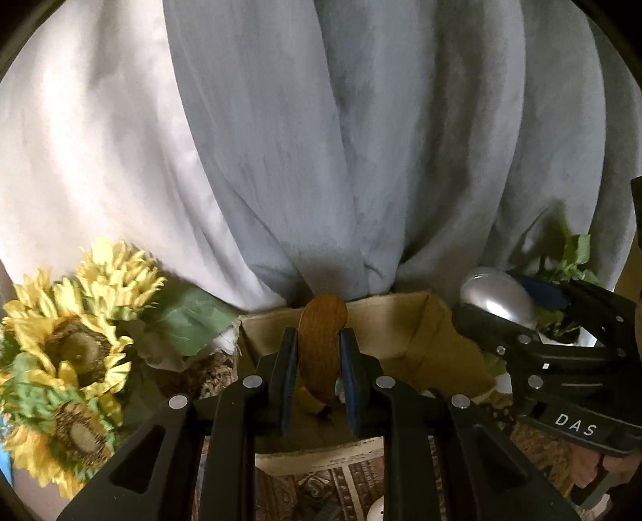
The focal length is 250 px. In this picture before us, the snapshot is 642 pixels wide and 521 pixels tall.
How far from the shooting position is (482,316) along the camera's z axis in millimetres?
103

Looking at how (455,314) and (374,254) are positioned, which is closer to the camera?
(455,314)

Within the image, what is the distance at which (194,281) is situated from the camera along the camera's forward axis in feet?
0.80

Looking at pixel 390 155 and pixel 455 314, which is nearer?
pixel 455 314

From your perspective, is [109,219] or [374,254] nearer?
[109,219]

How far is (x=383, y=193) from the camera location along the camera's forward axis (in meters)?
0.22

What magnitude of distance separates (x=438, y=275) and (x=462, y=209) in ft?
0.31

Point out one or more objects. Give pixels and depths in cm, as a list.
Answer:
- open cardboard box (406, 341): 32.4 cm
- silver case (496, 295): 11.2 cm

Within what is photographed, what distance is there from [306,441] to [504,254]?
1.324 feet

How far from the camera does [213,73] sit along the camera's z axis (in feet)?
0.46

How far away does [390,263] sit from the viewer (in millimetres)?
291

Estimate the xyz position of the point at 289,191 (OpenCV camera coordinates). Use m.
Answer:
(-0.026, -0.056, 0.194)

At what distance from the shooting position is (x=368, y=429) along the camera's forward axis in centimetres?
5.9

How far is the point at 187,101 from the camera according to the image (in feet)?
0.61

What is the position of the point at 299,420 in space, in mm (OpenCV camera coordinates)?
(-28, 205, 270)

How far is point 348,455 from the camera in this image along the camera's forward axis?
16.2 centimetres

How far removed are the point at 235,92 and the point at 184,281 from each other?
0.20 meters

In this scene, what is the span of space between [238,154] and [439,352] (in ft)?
1.01
